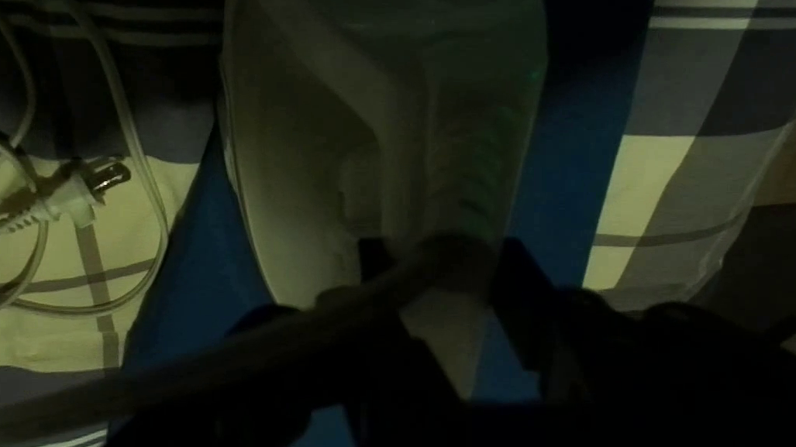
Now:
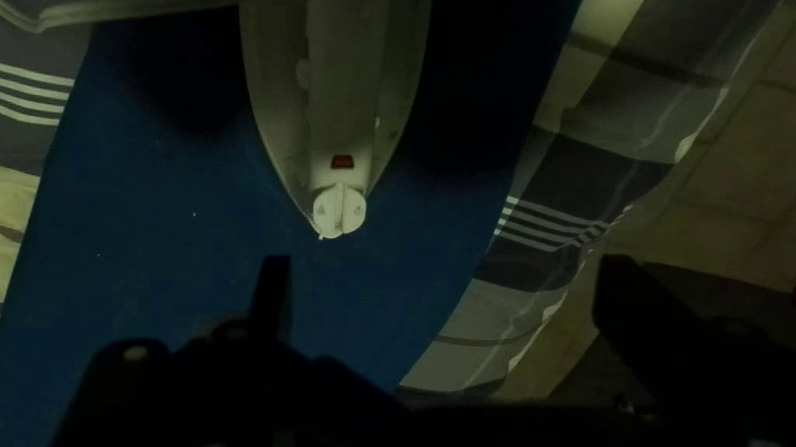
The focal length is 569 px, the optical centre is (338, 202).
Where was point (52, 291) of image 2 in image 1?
out of view
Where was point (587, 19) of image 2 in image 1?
[611, 220]
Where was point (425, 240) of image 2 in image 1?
hidden
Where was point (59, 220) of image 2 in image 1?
out of view
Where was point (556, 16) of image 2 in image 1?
[576, 239]
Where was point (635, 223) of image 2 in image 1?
hidden
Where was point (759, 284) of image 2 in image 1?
out of view
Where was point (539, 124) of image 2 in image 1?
hidden
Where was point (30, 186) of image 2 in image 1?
out of view
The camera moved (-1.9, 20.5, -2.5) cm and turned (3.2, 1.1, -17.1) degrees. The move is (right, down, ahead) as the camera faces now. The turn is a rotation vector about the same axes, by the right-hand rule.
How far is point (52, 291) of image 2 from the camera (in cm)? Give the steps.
In image 1: out of view, so can't triangulate
Depth by eye ≈ 48.4 cm
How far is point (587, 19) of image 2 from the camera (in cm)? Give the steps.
In image 1: (611, 220)
Lens distortion: small
Without the rotation = (611, 220) rotated by (-3.2, -1.1, 17.1) degrees = (578, 329)
Disparity in y = 329 − 19 = 310 px
Pixels from centre = 329 − 202 = 127 px
Depth = (focal length × move down − pixels from centre × move ahead) ÷ disparity = (569 × 20.5 − 127 × (-2.5)) ÷ 310 = (11664.5 − (-317.5)) ÷ 310 = 11982 ÷ 310 = 38.7 cm
